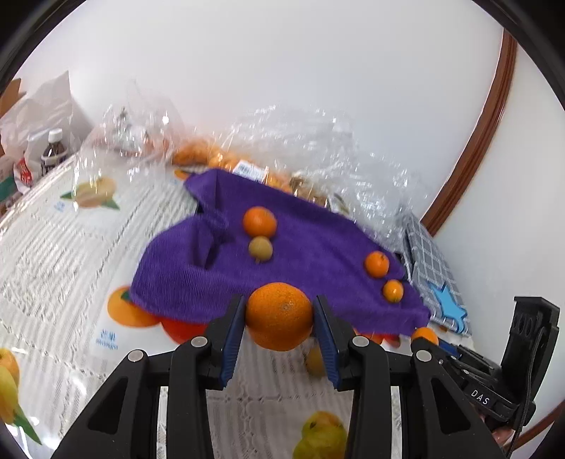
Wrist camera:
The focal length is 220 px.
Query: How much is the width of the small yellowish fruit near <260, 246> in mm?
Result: 25 millimeters
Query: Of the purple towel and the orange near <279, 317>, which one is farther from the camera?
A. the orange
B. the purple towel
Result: B
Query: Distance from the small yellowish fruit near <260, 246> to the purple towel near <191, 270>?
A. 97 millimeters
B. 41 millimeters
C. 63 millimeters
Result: A
